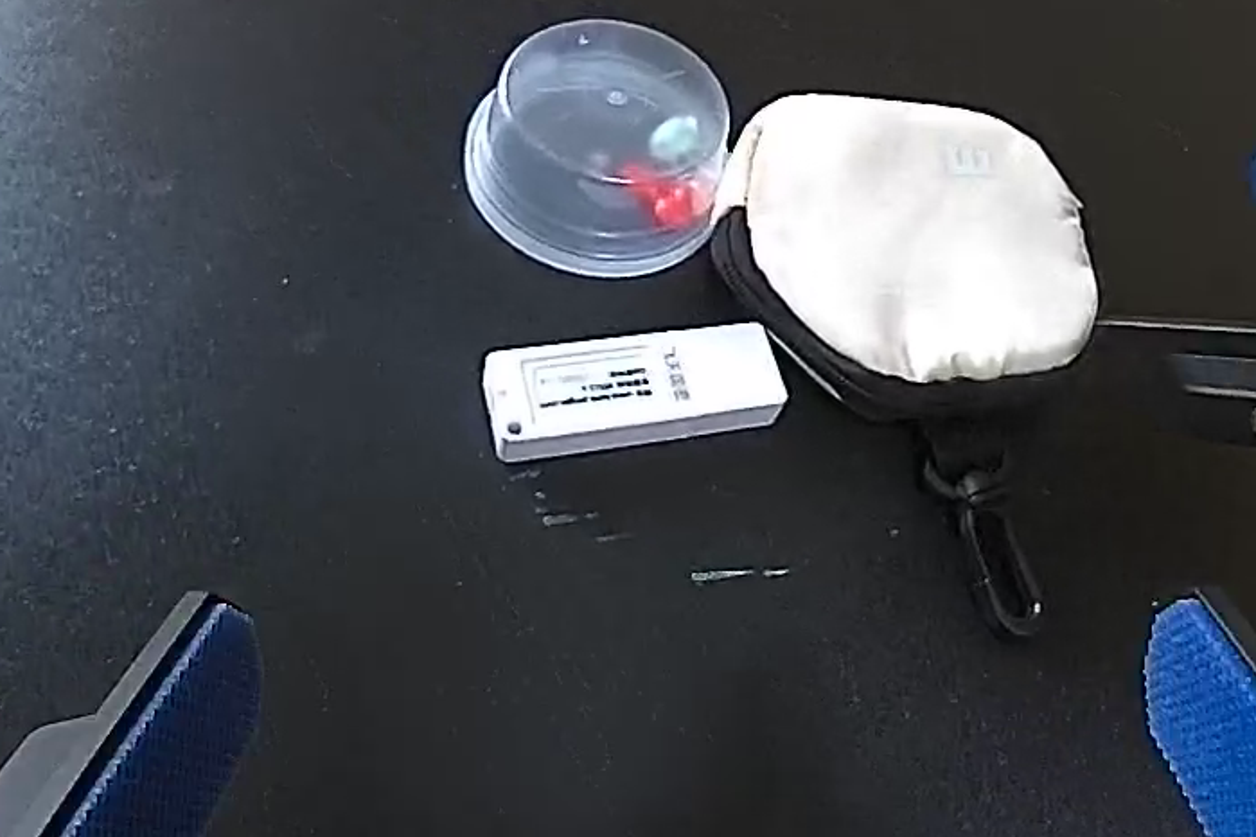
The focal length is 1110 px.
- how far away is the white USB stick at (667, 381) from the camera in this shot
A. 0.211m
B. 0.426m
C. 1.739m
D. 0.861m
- A
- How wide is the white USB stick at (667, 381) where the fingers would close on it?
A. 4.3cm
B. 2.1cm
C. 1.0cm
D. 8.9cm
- B
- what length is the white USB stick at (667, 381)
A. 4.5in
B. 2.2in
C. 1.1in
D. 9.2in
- B
